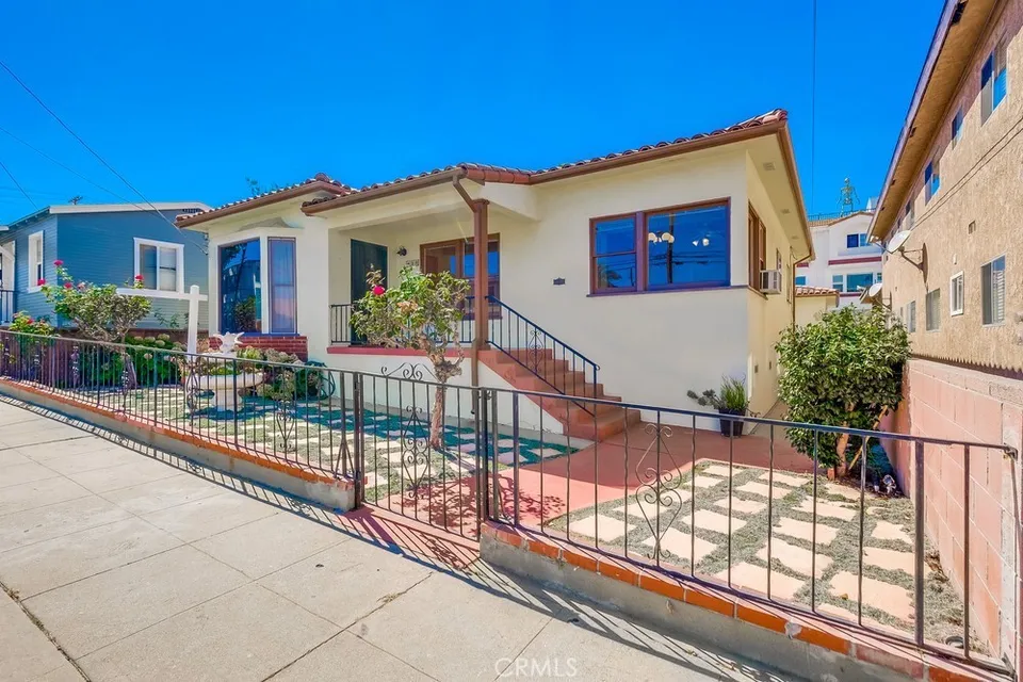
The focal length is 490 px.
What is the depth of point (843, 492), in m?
4.227
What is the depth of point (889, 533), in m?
3.335
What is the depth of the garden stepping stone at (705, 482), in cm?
451.2
